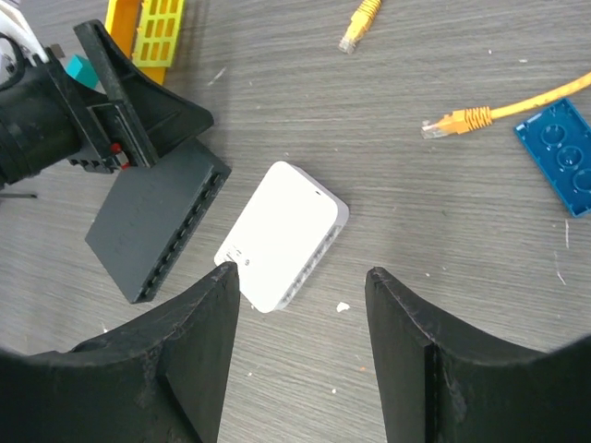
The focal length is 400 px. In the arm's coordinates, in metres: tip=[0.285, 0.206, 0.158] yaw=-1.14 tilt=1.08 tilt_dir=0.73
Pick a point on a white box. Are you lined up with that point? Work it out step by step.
White box: at (293, 217)
Going straight down, the gripper lands at: (406, 275)
Gap right in the picture ≈ -0.076 m
Gap up in the picture ≈ 0.043 m
Picture right, in the arm's axes = (cos(yaw), sin(yaw)) = (cos(-1.14), sin(-1.14)) = (0.418, -0.909)
Picture up, in the arm's axes = (-sin(yaw), cos(yaw)) = (0.909, 0.418)
Move = gap right × picture right + gap up × picture up = -0.076 × (0.418, -0.909) + 0.043 × (0.909, 0.418) = (0.007, 0.087) m
Target = tip + move = (0.285, 0.206) + (0.007, 0.087) = (0.292, 0.293) m
Distance to move = √(0.007² + 0.087²) = 0.087 m
Lined up (within 0.02 m)? 0.087 ≥ 0.02, so no
